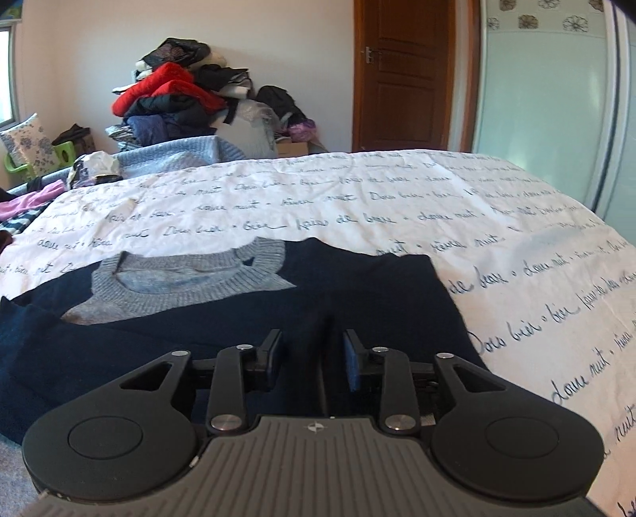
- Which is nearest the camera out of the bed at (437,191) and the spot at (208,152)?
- The bed at (437,191).
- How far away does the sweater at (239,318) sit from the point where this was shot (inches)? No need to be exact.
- 8 in.
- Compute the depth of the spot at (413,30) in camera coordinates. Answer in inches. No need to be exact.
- 68 in.
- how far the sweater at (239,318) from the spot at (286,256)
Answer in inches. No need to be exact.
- 4 in.
